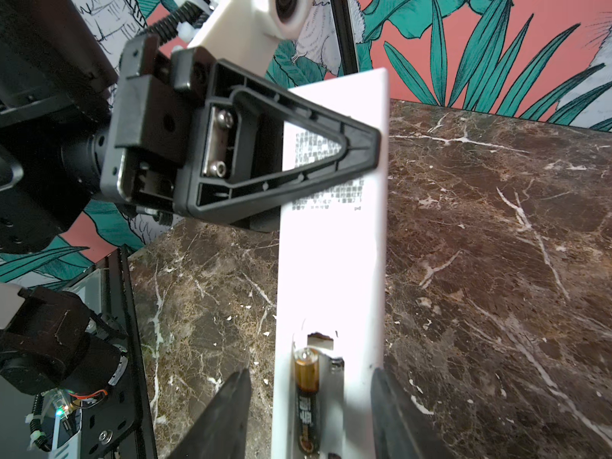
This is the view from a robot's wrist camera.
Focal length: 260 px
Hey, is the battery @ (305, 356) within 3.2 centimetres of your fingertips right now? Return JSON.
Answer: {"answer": true}
